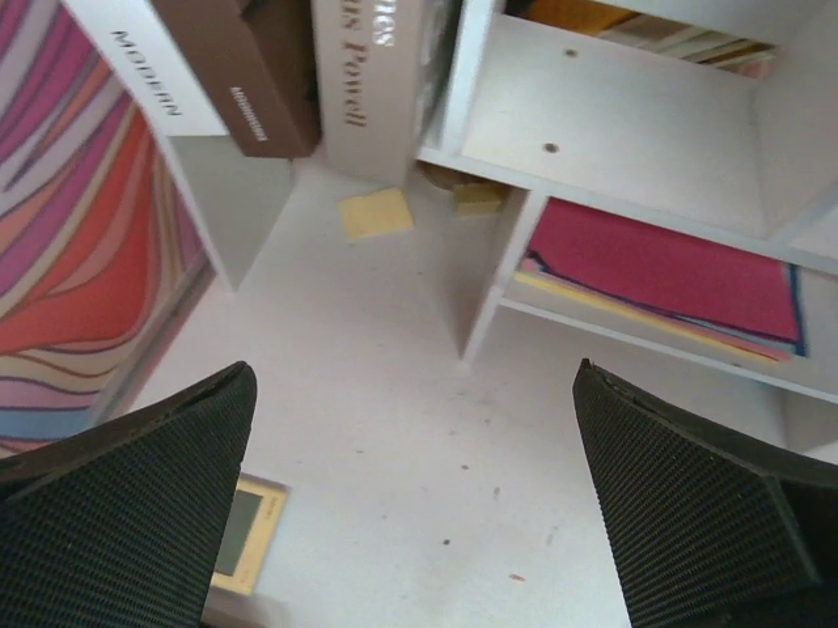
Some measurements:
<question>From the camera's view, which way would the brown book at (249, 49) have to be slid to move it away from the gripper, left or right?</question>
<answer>left</answer>
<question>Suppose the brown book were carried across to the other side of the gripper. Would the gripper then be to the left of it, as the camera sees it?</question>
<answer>yes</answer>
